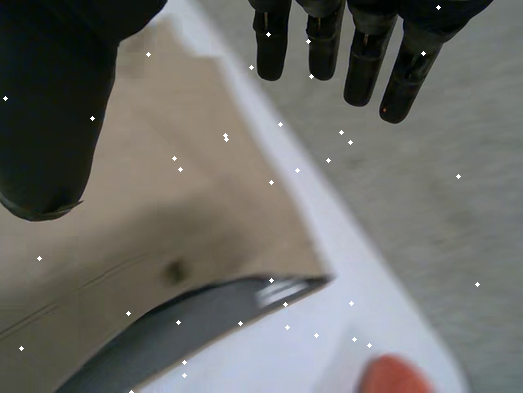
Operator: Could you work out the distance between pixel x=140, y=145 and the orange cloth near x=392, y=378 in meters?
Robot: Roughly 0.371 m
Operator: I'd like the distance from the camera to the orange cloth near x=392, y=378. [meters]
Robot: Roughly 0.346 m
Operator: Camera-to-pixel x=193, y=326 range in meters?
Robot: Roughly 0.271 m
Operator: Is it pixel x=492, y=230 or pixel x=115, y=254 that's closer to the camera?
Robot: Pixel x=115, y=254
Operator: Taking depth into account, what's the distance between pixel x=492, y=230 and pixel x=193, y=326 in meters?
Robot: Roughly 0.509 m
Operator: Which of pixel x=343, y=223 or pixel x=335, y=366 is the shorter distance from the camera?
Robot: Pixel x=335, y=366
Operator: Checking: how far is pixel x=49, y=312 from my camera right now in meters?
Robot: Roughly 0.208 m
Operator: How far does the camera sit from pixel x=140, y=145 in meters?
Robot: Roughly 0.346 m
